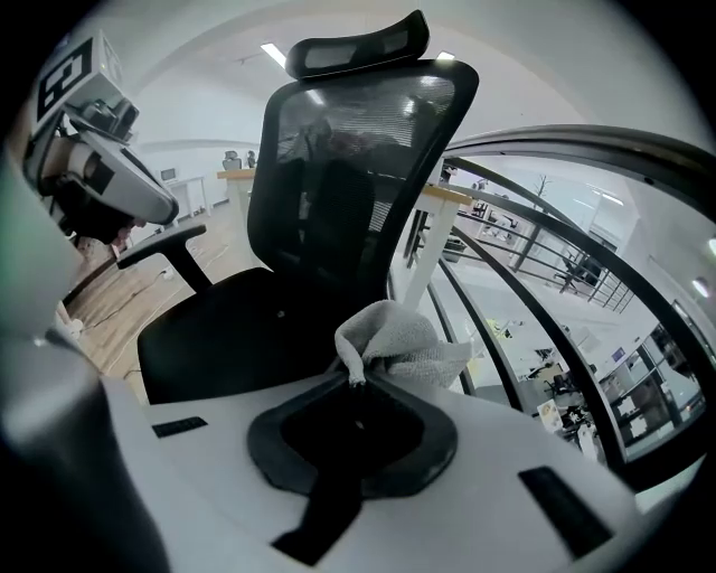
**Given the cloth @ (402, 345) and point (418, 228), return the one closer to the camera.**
the cloth @ (402, 345)

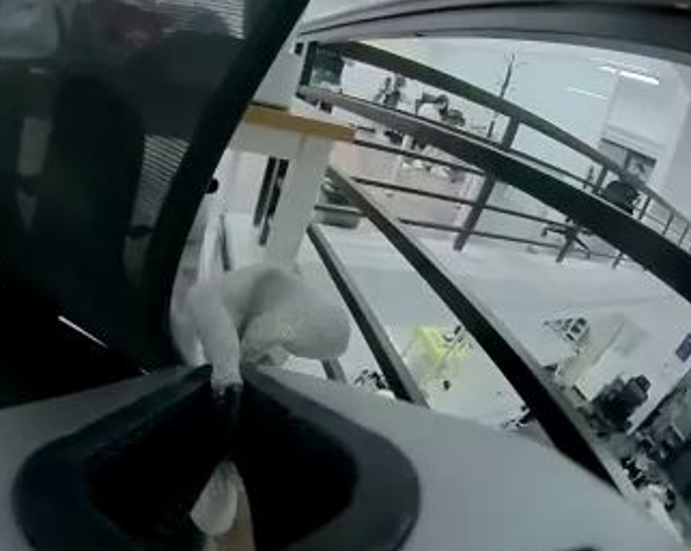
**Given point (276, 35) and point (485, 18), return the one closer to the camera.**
point (276, 35)

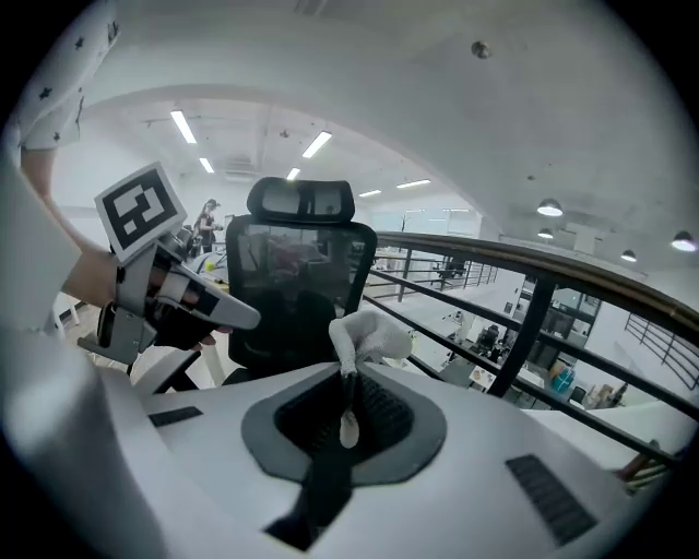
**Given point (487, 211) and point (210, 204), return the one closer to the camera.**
point (210, 204)

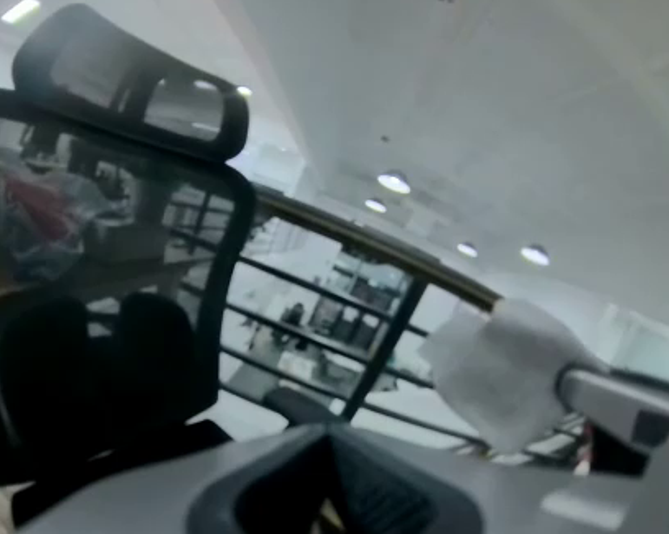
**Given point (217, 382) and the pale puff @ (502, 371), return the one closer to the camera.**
the pale puff @ (502, 371)

